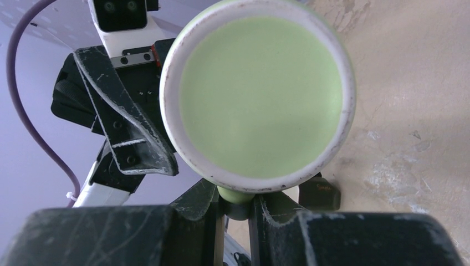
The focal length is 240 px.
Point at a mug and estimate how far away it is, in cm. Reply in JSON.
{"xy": [258, 84], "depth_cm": 6.9}
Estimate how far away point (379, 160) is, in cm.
38.5
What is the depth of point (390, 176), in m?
0.365
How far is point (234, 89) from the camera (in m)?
0.070
